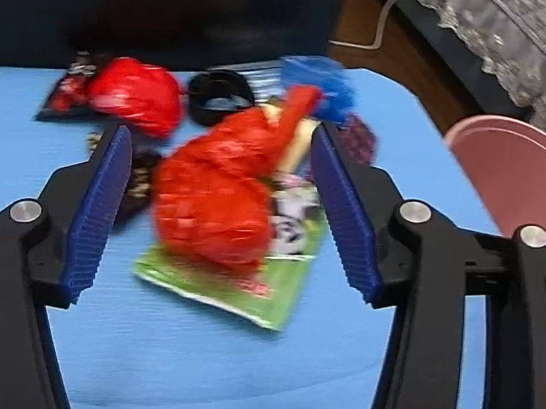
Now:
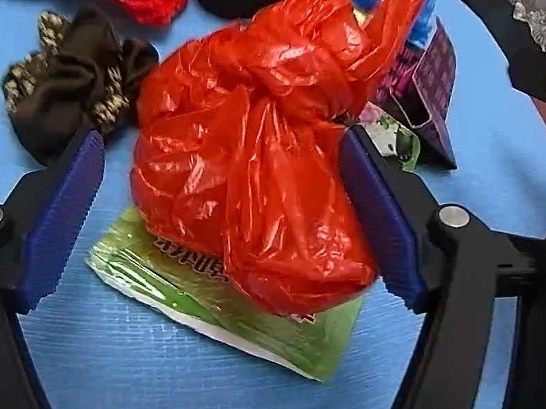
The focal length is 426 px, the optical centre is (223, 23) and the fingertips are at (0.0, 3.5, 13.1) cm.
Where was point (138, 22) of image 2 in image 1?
[150, 137]
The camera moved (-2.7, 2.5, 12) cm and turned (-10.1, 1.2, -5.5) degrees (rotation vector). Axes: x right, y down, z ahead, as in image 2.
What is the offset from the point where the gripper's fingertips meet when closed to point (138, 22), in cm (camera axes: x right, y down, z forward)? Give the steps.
In image 1: (150, 137)
Lens distortion: too large to triangulate
Depth by eye ~ 22.3 cm
Right of the camera = (x - centre x) * depth / focal length = (138 - 223) * 22.3 / 426 = -4.4 cm
Down from the camera = (y - centre y) * depth / focal length = (22 - 23) * 22.3 / 426 = -0.1 cm
From the fingertips = (right, down, depth) - fingertips = (-4.4, -0.1, 22.3) - (0.0, 3.5, 13.1) = (-4.4, -3.6, 9.2) cm
Between the fingers? no
